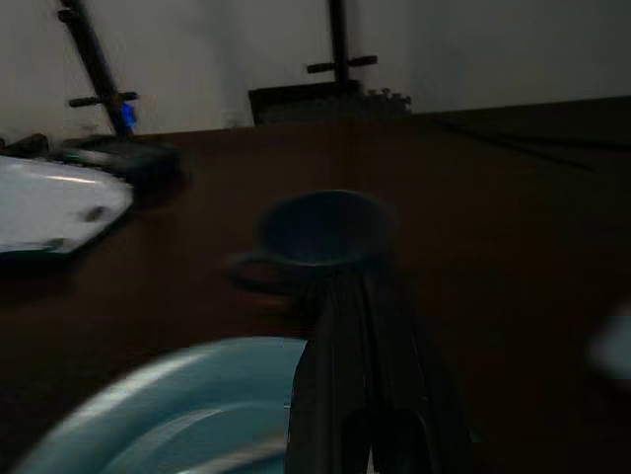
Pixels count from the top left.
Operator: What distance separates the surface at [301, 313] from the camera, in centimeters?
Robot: approx. 29.1 centimeters
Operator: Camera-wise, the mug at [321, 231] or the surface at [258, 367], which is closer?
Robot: the surface at [258, 367]
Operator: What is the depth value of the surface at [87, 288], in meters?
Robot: approx. 0.350 meters
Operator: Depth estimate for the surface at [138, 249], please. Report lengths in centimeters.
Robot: approx. 39.3 centimeters
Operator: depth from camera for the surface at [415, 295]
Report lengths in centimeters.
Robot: approx. 29.3 centimeters
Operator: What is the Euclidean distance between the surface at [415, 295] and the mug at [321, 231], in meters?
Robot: approx. 0.084 meters
